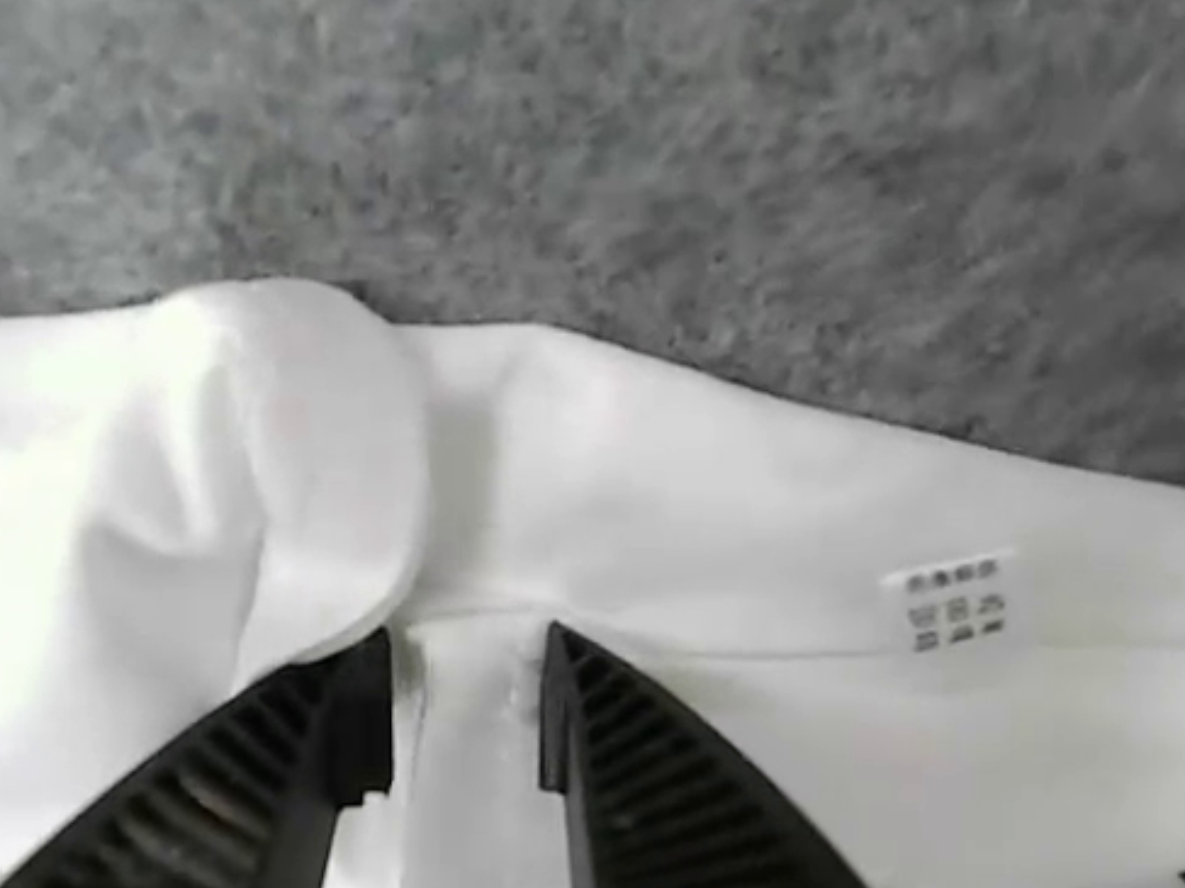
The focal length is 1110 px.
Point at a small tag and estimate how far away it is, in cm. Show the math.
Position in the image: (952, 607)
Endpoints: (898, 616), (1010, 595)
Span in pixels = sqrt((1010 - 898)^2 + (616 - 595)^2) = 114 px
Actual span: about 1.2 cm
Depth = focal length * actual span / span in pixels = 1110 * 1.2 / 114 = 11.7 cm
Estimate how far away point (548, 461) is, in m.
0.112
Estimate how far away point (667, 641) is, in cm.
12.1
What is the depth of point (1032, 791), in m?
0.125
